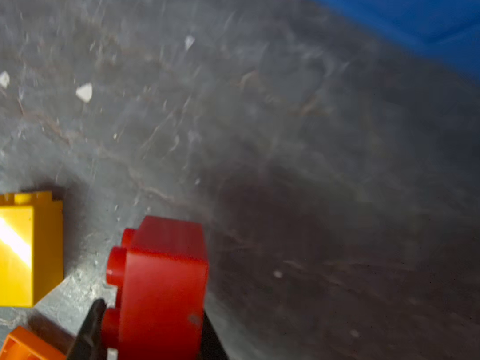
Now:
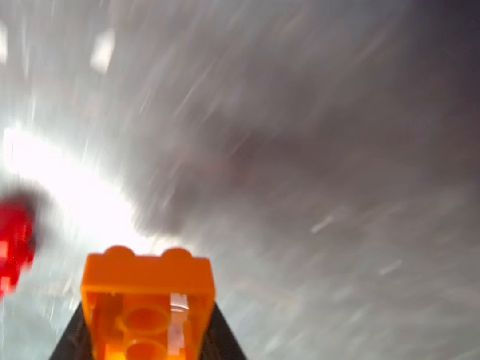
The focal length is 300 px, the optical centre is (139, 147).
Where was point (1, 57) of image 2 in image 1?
[3, 82]
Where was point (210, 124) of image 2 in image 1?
[174, 156]
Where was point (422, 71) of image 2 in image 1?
[365, 123]
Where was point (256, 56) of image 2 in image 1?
[217, 99]
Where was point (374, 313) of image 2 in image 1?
out of view
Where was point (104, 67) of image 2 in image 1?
[88, 97]
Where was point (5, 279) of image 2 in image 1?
out of view
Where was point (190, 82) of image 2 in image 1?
[158, 117]
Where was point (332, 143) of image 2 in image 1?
[288, 183]
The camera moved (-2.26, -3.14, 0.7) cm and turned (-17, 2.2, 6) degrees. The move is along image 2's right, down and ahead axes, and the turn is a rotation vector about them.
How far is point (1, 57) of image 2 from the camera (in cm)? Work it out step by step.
In image 1: (3, 82)
Lens distortion: small, but non-square pixels can throw off triangulation
Depth by eye ≈ 14.1 cm
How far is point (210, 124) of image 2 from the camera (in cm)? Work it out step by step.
In image 1: (174, 156)
Lens distortion: small
With the camera's turn undone = (174, 156) rotated by (17, -2.2, -6) degrees = (159, 62)
Disparity in y = 62 − 124 = -62 px
Pixels from centre = 62 − 147 = -85 px
Depth = (focal length × move down − pixels from centre × move ahead) / disparity = (300 × (-3.14) − (-85) × 0.7) / (-62) = (-942 − (-59.5)) / (-62) = -882.5 / (-62) = 14.2 cm
